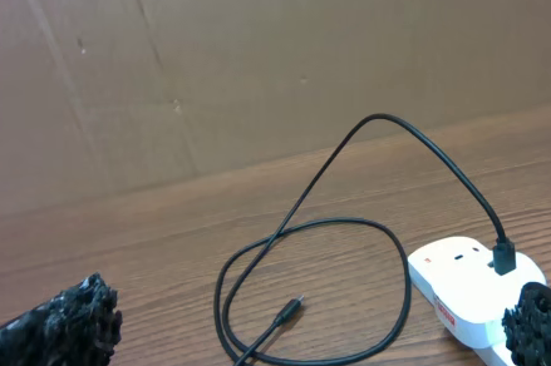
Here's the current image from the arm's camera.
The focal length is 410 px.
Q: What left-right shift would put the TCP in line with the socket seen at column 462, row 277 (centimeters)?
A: Probably 9.5 centimeters right.
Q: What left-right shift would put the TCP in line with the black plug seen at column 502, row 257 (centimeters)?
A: Probably 11.4 centimeters right.
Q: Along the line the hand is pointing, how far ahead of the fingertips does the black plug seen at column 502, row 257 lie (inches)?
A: Roughly 5.3 inches ahead of the tips.
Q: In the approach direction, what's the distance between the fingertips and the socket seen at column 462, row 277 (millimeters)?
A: Approximately 143 millimeters.
